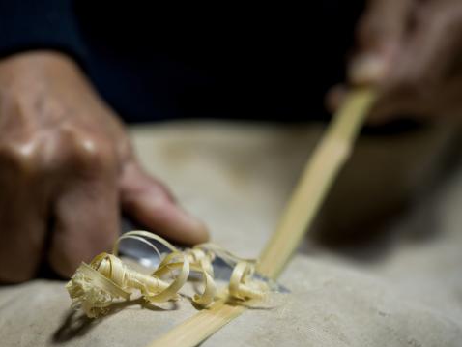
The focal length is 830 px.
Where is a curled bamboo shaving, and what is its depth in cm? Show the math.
Pixel: (155, 283)
Opposite edges: (68, 283), (253, 270)
Size in pixels = sqrt((253 - 68)^2 + (283 - 270)^2) = 185 px
Actual size: about 7.3 cm
Distance from the camera = focal length * actual size / size in pixels = 830 * 7.3 / 185 = 32.8 cm
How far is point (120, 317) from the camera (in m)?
0.32
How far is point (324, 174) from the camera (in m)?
0.46
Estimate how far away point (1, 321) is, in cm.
34.4
